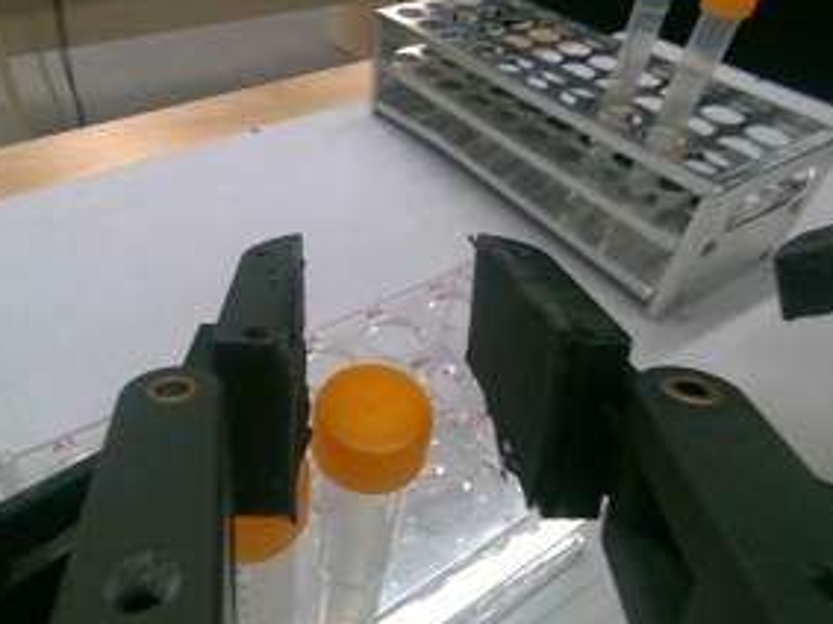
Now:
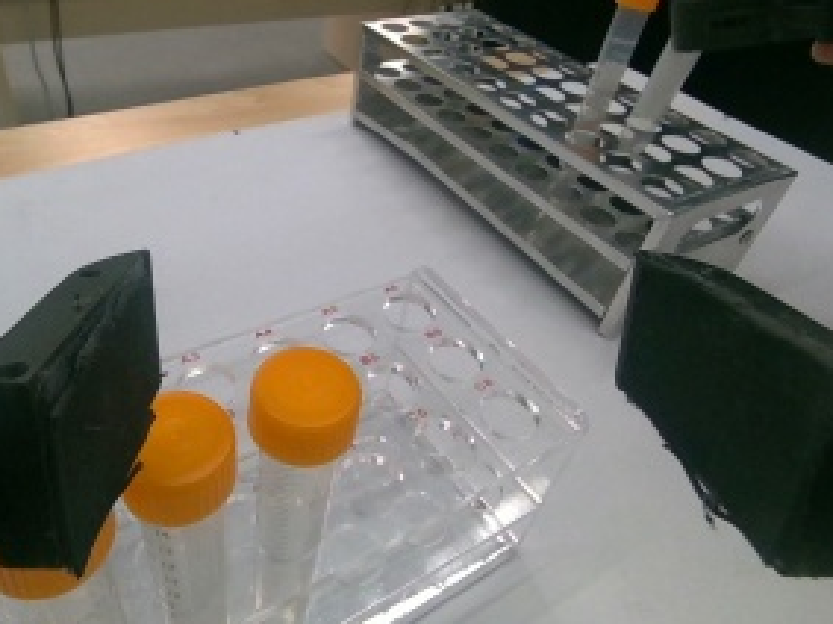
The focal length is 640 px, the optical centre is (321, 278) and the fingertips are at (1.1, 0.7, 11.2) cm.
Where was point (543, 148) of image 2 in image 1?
[573, 127]
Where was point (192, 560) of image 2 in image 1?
[264, 594]
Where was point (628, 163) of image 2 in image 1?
[668, 138]
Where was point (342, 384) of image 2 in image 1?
[411, 402]
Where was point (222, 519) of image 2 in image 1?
[293, 551]
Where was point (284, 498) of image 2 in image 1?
[350, 525]
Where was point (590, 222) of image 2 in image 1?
[629, 201]
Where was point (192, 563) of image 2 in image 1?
[264, 597]
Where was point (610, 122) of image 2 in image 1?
[644, 95]
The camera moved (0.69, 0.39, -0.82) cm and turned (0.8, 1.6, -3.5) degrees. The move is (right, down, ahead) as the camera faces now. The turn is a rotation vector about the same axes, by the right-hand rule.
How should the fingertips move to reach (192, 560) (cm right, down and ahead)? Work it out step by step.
Same point in image 1: (264, 594)
Lens distortion: small
Without the rotation = (264, 594) rotated by (-0.8, -1.6, 3.5) degrees = (226, 602)
Parallax in y = 602 - 560 = 42 px
Pixels from centre = 602 - 278 = 324 px
Depth = (focal length * move down - pixels from centre * move ahead) / parallax = (640 * 0.39 - 324 * (-0.82)) / 42 = (249.6 - (-265.68)) / 42 = 515.28 / 42 = 12.3 cm
Right of the camera = (x - centre x) * depth / focal length = (192 - 321) * 12.3 / 640 = -2.5 cm
Down from the camera = (y - centre y) * depth / focal length = (560 - 278) * 12.3 / 640 = 5.4 cm
From the fingertips = (right, down, depth) - fingertips = (-2.5, 5.4, 12.3) - (1.1, 0.7, 11.2) = (-3.6, 4.7, 1.1) cm
Would closing now pinch that exact spot? no
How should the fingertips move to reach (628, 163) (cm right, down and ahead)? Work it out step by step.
Same point in image 1: (668, 138)
Lens distortion: small
Without the rotation = (668, 138) rotated by (-0.8, -1.6, 3.5) degrees = (652, 170)
Parallax in x = 652 - 628 = 24 px
Pixels from centre = 652 - 321 = 331 px
Depth = (focal length * move right - pixels from centre * move ahead) / parallax = (640 * 0.69 - 331 * (-0.82)) / 24 = (441.6 - (-271.42)) / 24 = 713.02 / 24 = 29.7 cm
Right of the camera: about 14.4 cm
Down from the camera: about -5.4 cm
From the fingertips = (right, down, depth) - fingertips = (14.4, -5.4, 29.7) - (1.1, 0.7, 11.2) = (13.3, -6.1, 18.5) cm
Would closing now pinch that exact spot? no
